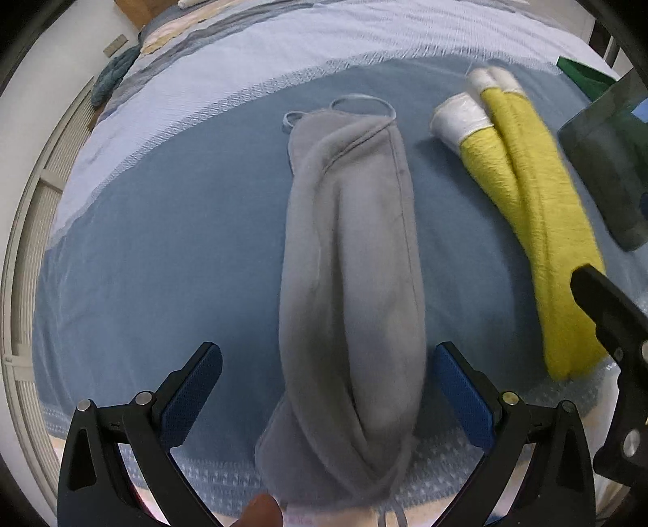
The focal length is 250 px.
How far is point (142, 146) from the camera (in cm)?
19.5
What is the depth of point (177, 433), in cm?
6.0
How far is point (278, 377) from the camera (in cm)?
11.5
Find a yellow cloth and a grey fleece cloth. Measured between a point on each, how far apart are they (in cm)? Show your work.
Yellow cloth: at (514, 161), depth ≈ 7.8 cm
Grey fleece cloth: at (336, 443), depth ≈ 9.1 cm
Gap across the image ≈ 14.6 cm
Depth gap = 9.1 − 7.8 = 1.3 cm
Straight-line distance = √(gap across the image² + depth gap²) = √(14.6² + 1.3²) = 14.7 cm
